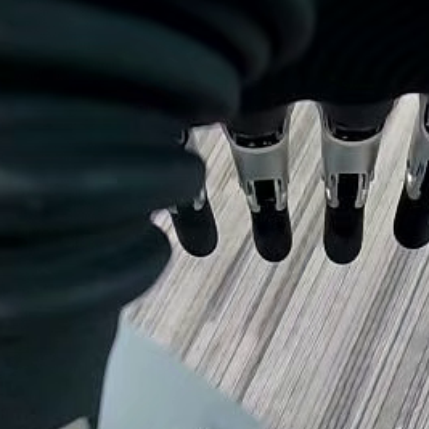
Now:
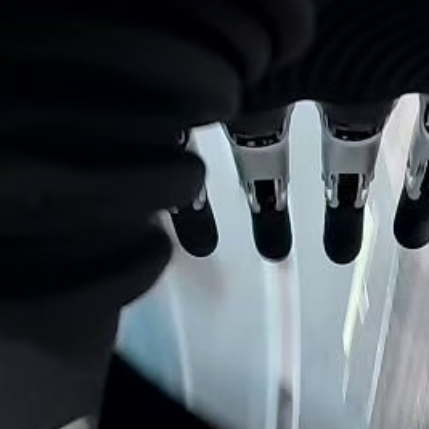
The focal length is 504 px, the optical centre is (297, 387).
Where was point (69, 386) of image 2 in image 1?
on the gripper
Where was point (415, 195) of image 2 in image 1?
on the gripper
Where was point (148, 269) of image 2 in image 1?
on the gripper
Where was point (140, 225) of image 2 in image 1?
on the gripper
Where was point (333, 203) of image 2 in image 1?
on the gripper
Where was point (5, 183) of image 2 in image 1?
on the gripper
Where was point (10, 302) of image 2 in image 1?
on the gripper
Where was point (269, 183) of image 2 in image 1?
on the gripper
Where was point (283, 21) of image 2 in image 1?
on the gripper
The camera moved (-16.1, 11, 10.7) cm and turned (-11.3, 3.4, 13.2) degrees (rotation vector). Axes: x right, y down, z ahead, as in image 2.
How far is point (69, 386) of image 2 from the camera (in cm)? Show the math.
Match in image 1: it moves with the camera, so can't triangulate
Depth: about 6.0 cm
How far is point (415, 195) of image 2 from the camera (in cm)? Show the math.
Match in image 1: it moves with the camera, so can't triangulate
Depth: about 15.6 cm
